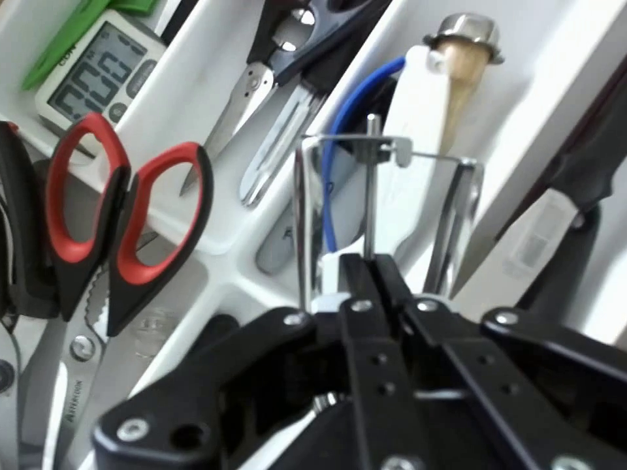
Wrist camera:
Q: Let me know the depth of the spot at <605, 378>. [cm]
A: Maybe 10 centimetres.
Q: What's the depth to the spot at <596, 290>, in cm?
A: Looks like 28 centimetres.
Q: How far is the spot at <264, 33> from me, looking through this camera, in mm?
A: It's 292 millimetres away.
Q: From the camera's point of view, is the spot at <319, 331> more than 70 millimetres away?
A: yes
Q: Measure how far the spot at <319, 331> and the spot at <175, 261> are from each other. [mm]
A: Straight line: 145 millimetres.
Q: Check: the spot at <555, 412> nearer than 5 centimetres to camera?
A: no
